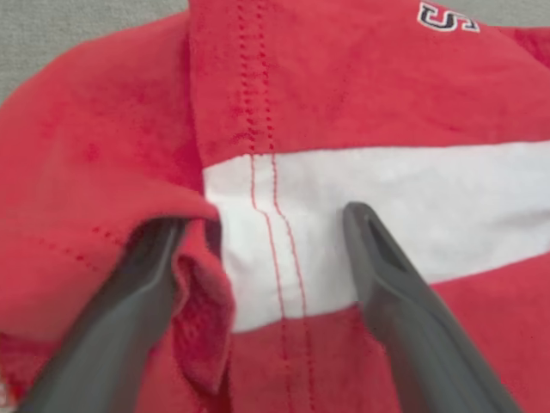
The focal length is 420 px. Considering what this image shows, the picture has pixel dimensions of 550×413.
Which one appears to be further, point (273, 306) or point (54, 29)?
point (54, 29)

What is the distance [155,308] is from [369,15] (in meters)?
0.096

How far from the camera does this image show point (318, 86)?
109 mm

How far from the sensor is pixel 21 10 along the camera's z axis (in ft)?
0.542

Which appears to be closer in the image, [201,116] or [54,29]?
[201,116]

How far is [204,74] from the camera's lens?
0.105 m

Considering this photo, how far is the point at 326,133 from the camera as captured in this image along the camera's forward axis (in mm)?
108

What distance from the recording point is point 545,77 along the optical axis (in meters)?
0.135

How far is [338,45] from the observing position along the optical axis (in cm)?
11.2

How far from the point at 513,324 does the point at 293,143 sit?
7.2 centimetres

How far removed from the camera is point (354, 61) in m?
0.114

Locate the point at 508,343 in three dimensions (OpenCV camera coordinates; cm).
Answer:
(5.9, 3.5, 10.6)

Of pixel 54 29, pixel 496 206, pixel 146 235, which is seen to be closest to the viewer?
pixel 146 235

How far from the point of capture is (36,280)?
81mm

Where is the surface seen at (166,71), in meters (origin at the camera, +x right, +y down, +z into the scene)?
(-0.030, -0.037, 0.116)

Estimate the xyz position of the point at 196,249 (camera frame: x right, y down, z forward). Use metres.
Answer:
(-0.017, 0.009, 0.091)

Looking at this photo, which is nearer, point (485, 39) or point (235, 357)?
point (235, 357)

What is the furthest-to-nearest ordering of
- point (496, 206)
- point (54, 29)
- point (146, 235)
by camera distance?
point (54, 29), point (496, 206), point (146, 235)

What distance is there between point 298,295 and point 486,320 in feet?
0.158

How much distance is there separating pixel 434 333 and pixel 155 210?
0.194ft

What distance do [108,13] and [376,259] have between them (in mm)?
159

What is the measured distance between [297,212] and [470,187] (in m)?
0.049

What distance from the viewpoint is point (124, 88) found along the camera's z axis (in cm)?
11.4
